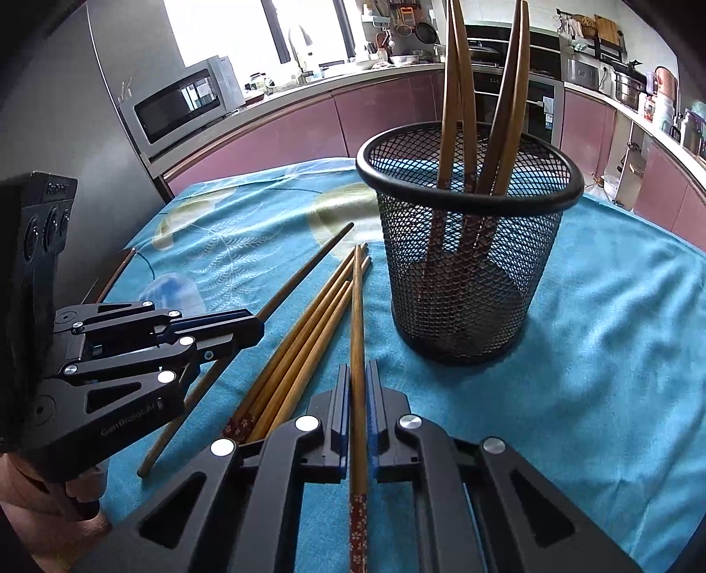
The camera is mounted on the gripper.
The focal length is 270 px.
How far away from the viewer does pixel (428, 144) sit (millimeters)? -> Close to 114 millimetres.
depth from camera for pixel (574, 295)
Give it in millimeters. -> Roughly 136 millimetres.
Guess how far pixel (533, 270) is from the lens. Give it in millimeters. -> The depth is 87 millimetres.
